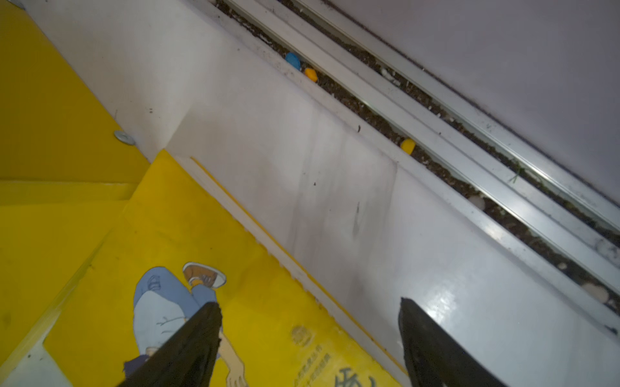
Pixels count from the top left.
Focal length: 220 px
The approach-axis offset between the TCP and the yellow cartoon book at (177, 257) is 2.5 cm.
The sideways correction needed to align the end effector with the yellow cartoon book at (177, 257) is 6.6 cm to the left.
